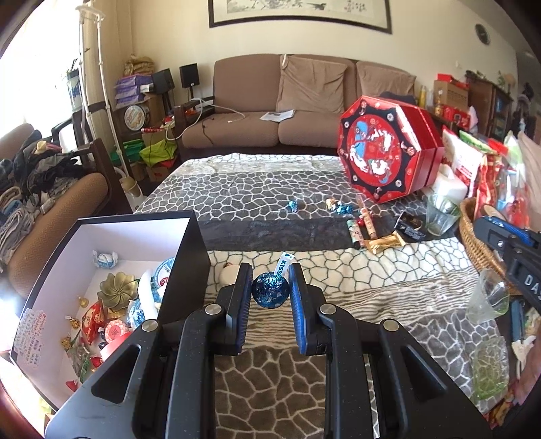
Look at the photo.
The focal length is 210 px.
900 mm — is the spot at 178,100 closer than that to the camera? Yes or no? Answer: no
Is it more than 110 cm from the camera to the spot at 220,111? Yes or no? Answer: yes
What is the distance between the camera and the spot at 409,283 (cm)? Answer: 29.1 cm
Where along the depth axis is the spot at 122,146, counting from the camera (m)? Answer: 1.140 m
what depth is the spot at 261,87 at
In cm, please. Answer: 140.1 cm
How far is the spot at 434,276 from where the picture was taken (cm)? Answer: 28.9 cm
